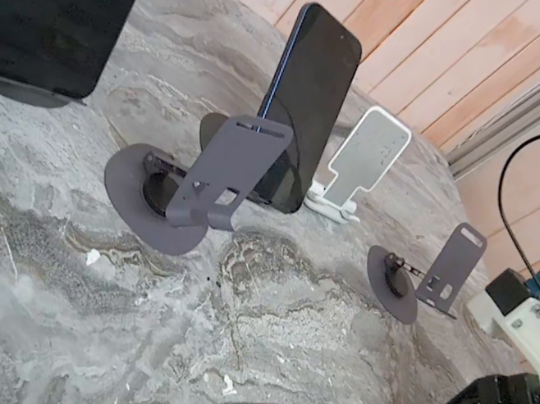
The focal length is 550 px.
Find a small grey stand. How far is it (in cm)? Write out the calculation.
Pixel: (148, 185)
Edges: (116, 211), (267, 169)
Size in pixels = sqrt((267 - 116)^2 + (211 - 169)^2) = 157 px
Actual size: about 10.6 cm
Depth = focal length * actual size / size in pixels = 550 * 10.6 / 157 = 37.1 cm
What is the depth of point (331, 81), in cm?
45.6
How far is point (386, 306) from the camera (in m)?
0.561
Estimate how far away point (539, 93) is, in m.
0.842
